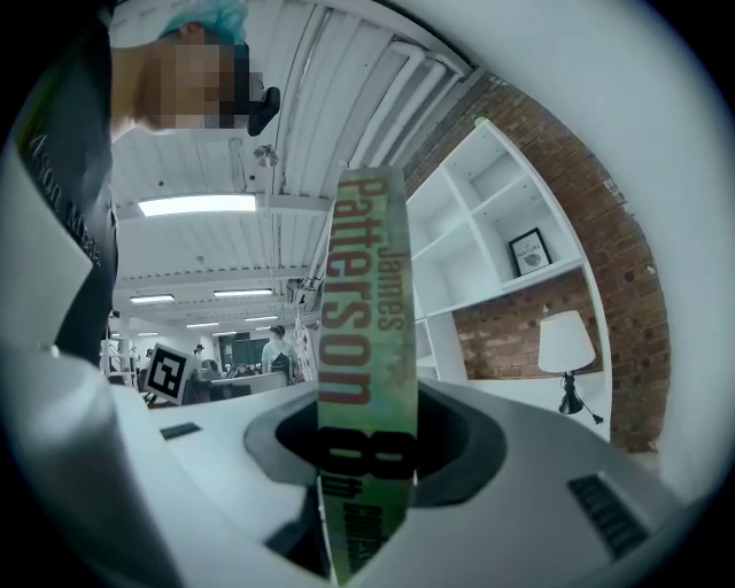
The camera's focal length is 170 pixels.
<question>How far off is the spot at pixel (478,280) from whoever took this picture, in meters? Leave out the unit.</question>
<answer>0.824</answer>
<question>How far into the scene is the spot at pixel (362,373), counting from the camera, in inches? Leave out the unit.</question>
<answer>2.9</answer>
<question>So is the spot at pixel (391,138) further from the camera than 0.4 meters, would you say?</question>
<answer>Yes.</answer>
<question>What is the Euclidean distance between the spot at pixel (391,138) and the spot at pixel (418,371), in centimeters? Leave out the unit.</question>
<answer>164.2</answer>
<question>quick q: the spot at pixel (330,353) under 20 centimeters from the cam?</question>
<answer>Yes.</answer>
